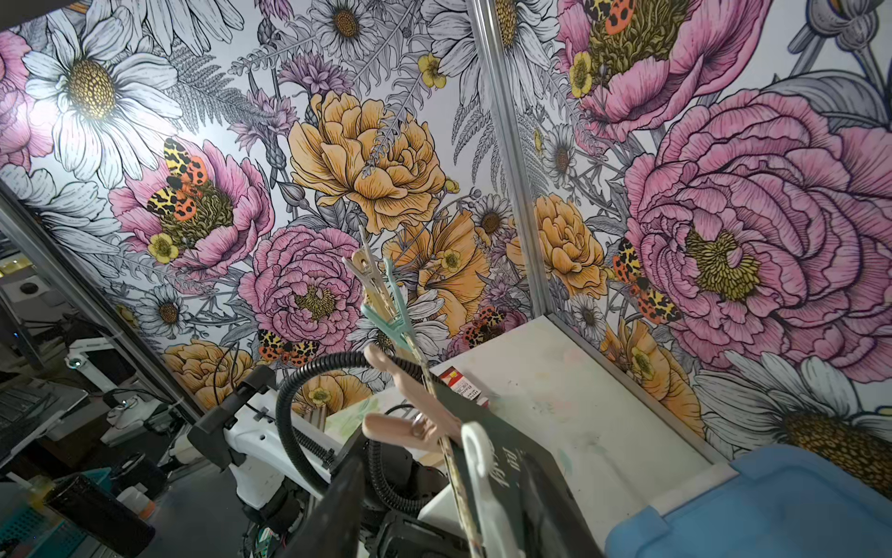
Operator: the blue-lidded box at pixel x=788, y=506 relative to the jaws, all three axes please
Reply in plain English.
Robot: The displacement from the fingertips to the blue-lidded box at pixel x=788, y=506 in the end-effector frame is 327 mm to the right, 209 mm down and 117 mm forward.
